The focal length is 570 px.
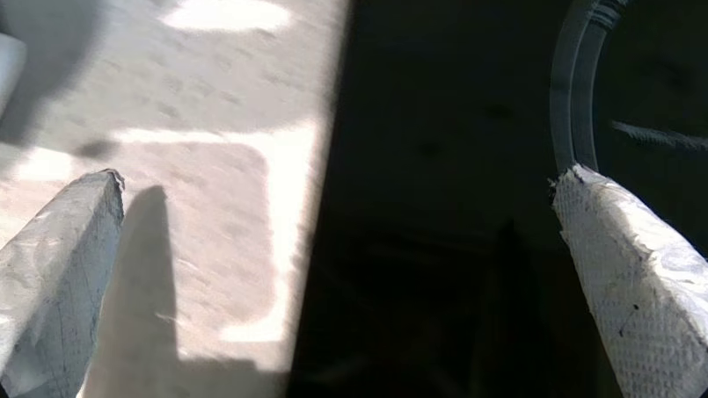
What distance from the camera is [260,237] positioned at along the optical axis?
0.489ft

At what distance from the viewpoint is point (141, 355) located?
0.134 metres

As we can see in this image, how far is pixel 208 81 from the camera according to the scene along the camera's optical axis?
0.164 metres

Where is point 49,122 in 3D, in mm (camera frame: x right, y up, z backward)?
(-86, 22, -152)

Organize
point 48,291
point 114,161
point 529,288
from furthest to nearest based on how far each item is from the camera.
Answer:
point 114,161, point 529,288, point 48,291

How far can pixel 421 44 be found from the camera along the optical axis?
177 millimetres

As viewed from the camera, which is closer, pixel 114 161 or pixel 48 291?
pixel 48 291

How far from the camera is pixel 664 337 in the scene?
69mm

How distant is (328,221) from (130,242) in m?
0.052

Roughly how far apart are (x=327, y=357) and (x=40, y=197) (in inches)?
3.40

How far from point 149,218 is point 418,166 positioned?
7.1 cm

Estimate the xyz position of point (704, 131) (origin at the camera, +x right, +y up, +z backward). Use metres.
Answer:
(0.073, 0.014, -0.128)

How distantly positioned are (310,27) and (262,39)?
0.015 m

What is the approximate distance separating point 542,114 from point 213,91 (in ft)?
0.294

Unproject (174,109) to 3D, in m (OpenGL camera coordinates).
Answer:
(-0.052, 0.026, -0.159)

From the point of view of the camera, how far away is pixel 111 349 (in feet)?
0.438

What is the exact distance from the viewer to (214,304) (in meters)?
0.141

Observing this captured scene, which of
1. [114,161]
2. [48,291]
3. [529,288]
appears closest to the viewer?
[48,291]

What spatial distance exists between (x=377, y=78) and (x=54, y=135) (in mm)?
93

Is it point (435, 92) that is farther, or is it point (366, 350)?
point (435, 92)

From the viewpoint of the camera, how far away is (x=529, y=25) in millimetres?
140

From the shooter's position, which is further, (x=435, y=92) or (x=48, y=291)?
(x=435, y=92)

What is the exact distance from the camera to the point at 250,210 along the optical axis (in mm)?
151
